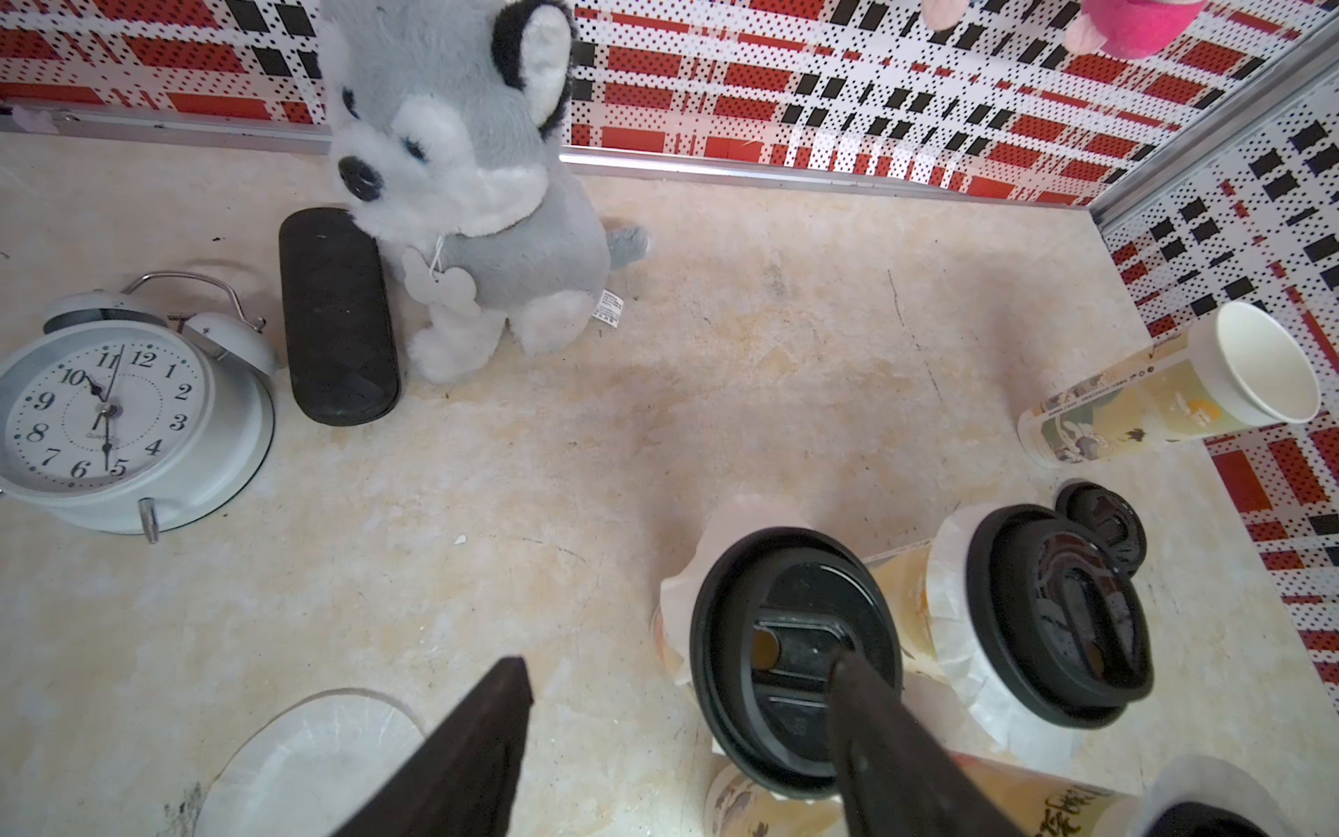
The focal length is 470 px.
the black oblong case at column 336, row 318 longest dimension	159 mm.
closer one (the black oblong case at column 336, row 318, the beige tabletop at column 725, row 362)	The black oblong case.
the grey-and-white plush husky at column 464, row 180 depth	229 mm.
